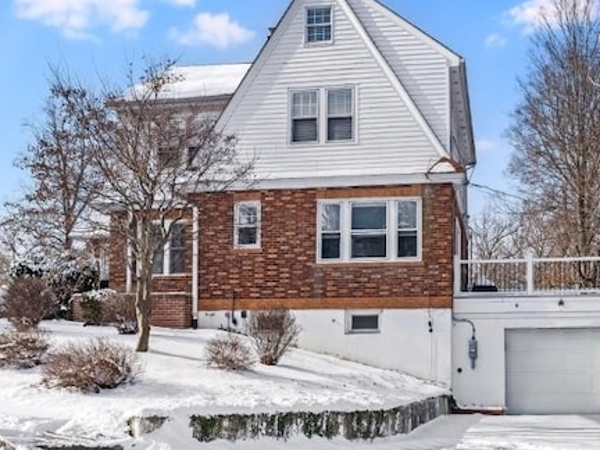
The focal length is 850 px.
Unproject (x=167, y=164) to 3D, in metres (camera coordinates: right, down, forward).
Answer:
(-2.43, -1.11, 15.71)

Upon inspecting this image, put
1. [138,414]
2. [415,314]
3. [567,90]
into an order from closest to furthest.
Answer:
[138,414]
[415,314]
[567,90]

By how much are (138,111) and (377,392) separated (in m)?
6.67

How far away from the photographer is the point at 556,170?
2876cm

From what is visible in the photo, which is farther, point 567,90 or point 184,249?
point 567,90

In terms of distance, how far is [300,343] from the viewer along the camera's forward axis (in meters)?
18.3

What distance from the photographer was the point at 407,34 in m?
19.2

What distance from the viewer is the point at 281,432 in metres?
11.4

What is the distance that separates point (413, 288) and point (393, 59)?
5.19 meters

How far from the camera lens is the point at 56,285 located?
67.9 feet

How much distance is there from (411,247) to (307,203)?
8.03ft

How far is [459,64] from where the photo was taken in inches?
740

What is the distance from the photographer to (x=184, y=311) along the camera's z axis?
18.9 m

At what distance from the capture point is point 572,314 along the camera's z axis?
17.7m

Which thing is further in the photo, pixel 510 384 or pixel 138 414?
pixel 510 384

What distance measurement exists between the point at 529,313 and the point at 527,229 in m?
18.1

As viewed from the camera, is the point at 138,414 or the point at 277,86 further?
the point at 277,86

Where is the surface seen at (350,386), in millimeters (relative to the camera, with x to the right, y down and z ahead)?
(844, 2694, 14191)

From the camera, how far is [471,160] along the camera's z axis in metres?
26.0

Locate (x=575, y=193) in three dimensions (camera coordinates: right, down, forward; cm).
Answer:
(909, -103, 2798)

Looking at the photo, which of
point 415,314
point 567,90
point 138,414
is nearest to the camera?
point 138,414

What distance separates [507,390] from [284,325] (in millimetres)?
5704

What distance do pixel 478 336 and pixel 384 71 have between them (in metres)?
6.09
